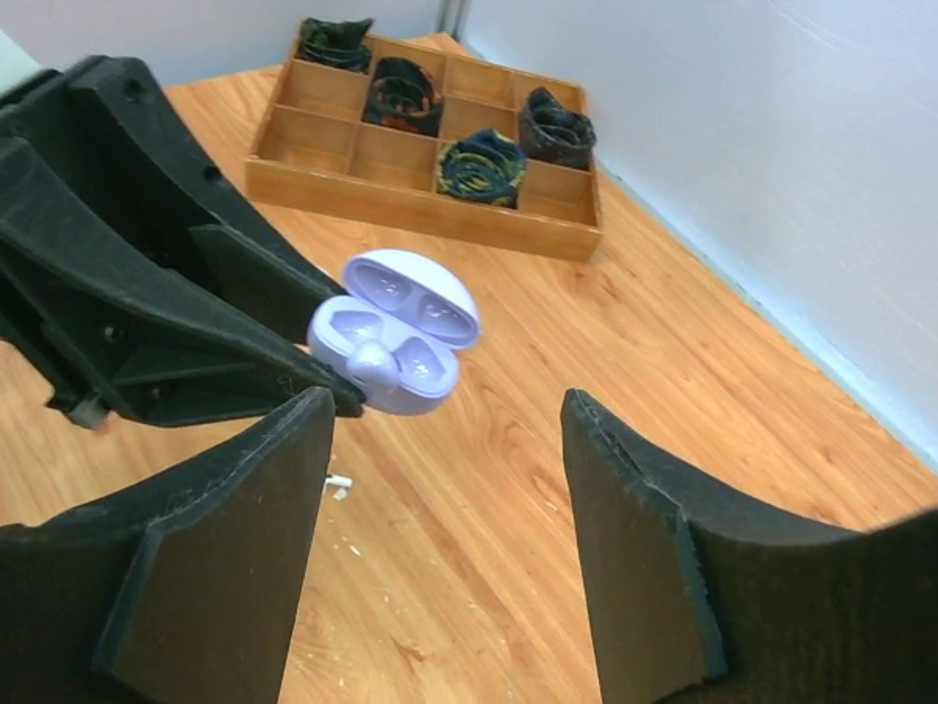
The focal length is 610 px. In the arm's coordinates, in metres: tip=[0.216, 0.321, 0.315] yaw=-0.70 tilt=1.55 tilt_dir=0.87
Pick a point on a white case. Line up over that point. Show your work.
White case: pixel (388, 335)
Where the gripper would land: (343, 650)
Error right in the picture ≈ -0.013 m (as if seen from straight overhead; perspective puts the point's pixel right of the landing spot)
Error up in the picture ≈ 0.037 m
Picture right, in the arm's axes = (cos(yaw), sin(yaw)) = (cos(-0.70), sin(-0.70)) = (0.765, -0.644)
Picture up, in the arm's axes = (-sin(yaw), cos(yaw)) = (0.644, 0.765)
Move = error right × picture right + error up × picture up = -0.013 × (0.765, -0.644) + 0.037 × (0.644, 0.765) = (0.014, 0.037) m
Target = tip + move = (0.216, 0.321) + (0.014, 0.037) = (0.230, 0.358) m
Distance to move = √(0.014² + 0.037²) = 0.040 m
Lined up before moving (within 0.02 m)? 0.040 ≥ 0.02, so no
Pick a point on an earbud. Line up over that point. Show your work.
Earbud: pixel (374, 368)
Where the gripper would land: (343, 650)
Error right in the picture ≈ -0.016 m (as if seen from straight overhead; perspective puts the point's pixel right of the landing spot)
Error up in the picture ≈ 0.026 m
Picture right, in the arm's axes = (cos(yaw), sin(yaw)) = (cos(-0.70), sin(-0.70)) = (0.765, -0.644)
Picture up, in the arm's axes = (-sin(yaw), cos(yaw)) = (0.644, 0.765)
Move = error right × picture right + error up × picture up = -0.016 × (0.765, -0.644) + 0.026 × (0.644, 0.765) = (0.005, 0.030) m
Target = tip + move = (0.216, 0.321) + (0.005, 0.030) = (0.221, 0.351) m
Distance to move = √(0.005² + 0.030²) = 0.030 m
Lined up before moving (within 0.02 m)? 0.030 ≥ 0.02, so no
